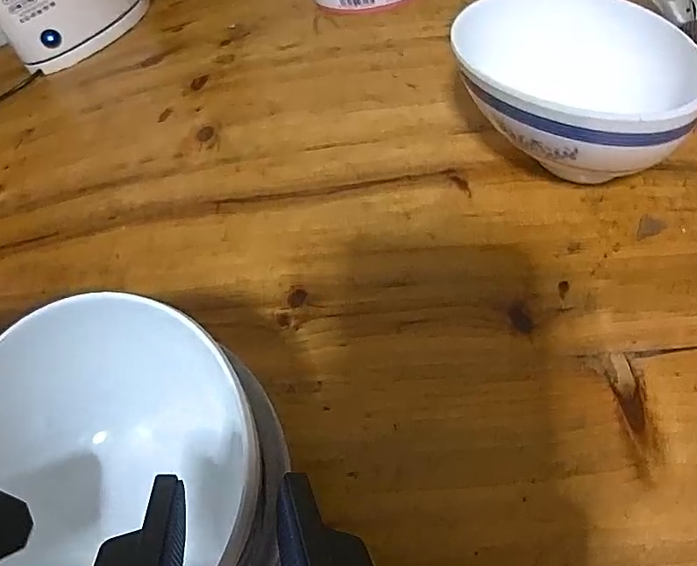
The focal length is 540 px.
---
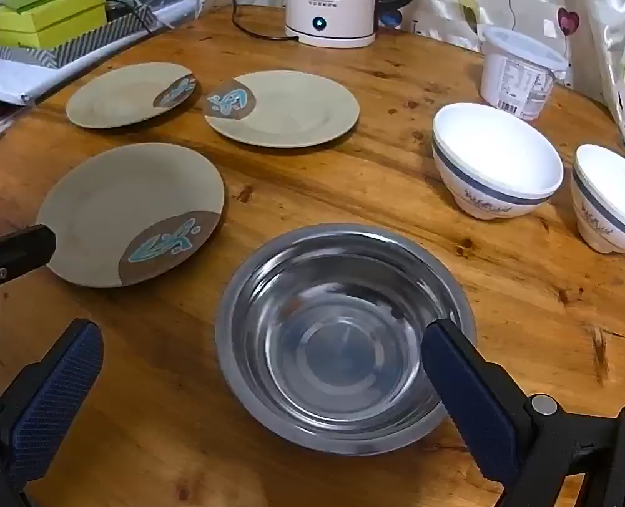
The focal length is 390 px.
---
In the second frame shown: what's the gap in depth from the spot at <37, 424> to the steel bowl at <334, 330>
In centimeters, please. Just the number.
16.0
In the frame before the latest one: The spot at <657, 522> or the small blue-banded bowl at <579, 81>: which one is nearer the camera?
spot at <657, 522>
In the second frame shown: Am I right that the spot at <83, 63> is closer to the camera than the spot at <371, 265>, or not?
No.
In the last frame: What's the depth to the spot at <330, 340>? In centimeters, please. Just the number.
21.8
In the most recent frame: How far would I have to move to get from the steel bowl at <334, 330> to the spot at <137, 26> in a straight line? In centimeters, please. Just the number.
64.7
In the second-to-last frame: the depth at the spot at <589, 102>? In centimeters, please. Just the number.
23.0
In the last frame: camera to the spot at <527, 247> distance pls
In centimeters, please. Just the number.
27.7
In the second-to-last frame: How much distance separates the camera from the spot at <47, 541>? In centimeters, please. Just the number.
14.2
